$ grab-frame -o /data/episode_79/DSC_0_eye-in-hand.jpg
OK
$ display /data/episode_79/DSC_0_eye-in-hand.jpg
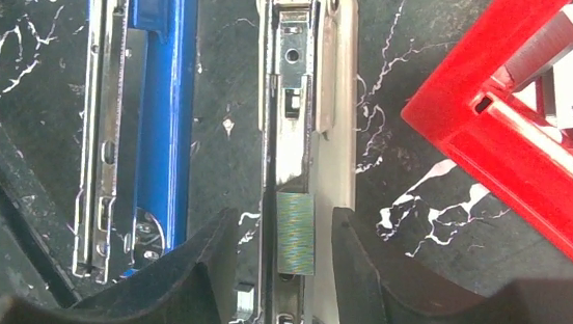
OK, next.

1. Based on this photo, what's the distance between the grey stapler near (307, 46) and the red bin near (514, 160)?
About 68 mm.
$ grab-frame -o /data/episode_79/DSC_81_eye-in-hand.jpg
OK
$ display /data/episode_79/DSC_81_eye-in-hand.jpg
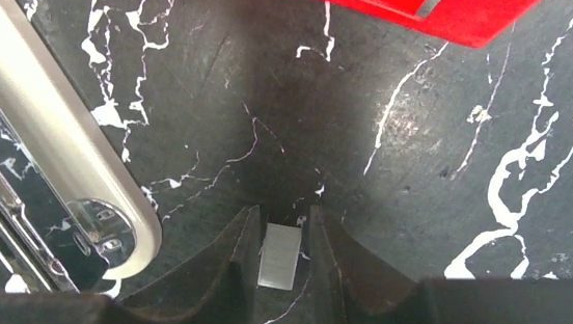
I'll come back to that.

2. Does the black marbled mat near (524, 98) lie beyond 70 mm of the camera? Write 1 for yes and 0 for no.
1
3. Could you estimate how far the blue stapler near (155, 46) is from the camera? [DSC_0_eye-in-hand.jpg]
It's about 168 mm away.
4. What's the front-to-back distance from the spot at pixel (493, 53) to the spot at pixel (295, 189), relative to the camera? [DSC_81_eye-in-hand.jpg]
Depth difference is 24 mm.
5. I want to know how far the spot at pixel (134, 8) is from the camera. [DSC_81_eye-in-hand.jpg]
Roughly 127 mm.
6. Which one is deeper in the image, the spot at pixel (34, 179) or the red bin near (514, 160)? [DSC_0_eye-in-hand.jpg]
It's the spot at pixel (34, 179).
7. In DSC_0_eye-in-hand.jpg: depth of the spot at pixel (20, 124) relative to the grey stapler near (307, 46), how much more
The spot at pixel (20, 124) is 72 mm farther back.
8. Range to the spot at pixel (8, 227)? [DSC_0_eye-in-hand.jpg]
It's about 232 mm away.
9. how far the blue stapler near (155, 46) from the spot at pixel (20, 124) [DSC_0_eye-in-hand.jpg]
Around 92 mm, point to point.
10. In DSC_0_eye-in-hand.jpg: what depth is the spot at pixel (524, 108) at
Roughly 140 mm.
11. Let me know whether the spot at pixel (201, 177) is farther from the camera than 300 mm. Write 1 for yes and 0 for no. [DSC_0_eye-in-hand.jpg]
0
